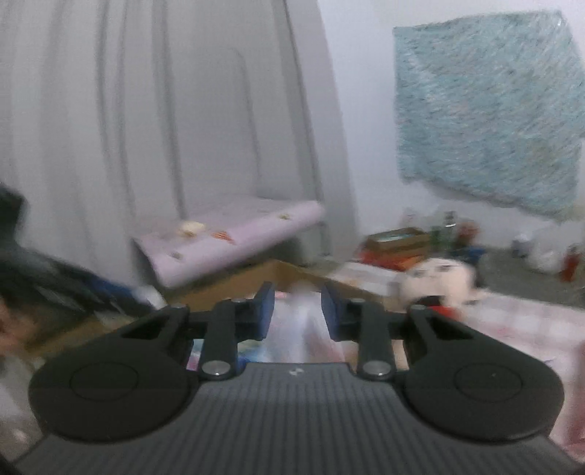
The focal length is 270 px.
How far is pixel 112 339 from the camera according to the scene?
0.061 metres

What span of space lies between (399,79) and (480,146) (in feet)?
2.371

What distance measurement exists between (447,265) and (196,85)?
1.211 m

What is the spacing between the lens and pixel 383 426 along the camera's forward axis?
4.2 centimetres

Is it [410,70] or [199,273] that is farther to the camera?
[410,70]

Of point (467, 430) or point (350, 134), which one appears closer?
point (467, 430)

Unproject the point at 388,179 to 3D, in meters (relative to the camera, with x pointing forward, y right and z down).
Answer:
(1.682, 0.588, -0.383)

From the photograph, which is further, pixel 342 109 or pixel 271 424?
pixel 342 109

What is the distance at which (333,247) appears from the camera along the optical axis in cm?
160.0

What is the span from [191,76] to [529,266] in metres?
2.031

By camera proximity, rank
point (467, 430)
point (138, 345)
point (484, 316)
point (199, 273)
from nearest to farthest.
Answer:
point (467, 430), point (138, 345), point (484, 316), point (199, 273)

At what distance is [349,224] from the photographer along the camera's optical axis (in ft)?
4.865

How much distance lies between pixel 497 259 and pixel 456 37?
1.401 m

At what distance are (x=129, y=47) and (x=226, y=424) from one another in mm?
1319

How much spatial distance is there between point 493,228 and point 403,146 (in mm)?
797

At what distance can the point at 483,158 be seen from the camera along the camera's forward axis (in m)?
1.254

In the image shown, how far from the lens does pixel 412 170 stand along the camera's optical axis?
1.647m

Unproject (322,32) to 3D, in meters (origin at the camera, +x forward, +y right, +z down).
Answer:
(1.214, 0.132, -1.167)

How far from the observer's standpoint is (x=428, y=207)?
1.612 metres

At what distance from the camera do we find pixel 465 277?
0.368 m

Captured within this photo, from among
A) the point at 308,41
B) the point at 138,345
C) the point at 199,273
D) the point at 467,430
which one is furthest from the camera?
the point at 308,41

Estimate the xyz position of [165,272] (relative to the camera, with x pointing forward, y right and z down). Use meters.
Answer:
(0.797, -0.431, 0.112)

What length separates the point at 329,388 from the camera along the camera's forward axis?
53 millimetres
